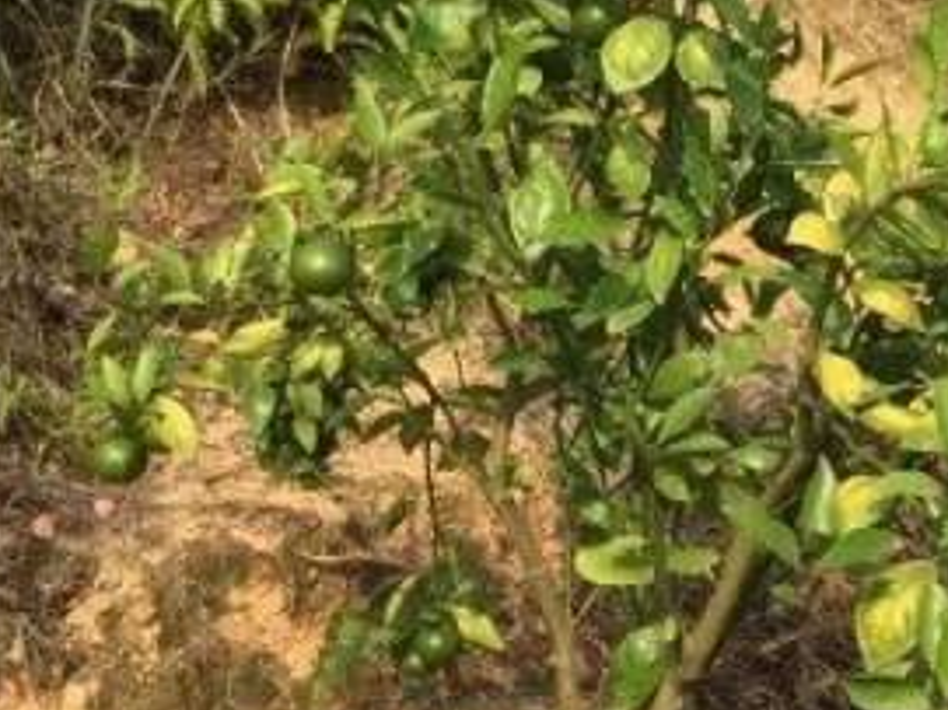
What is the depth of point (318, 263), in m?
1.992
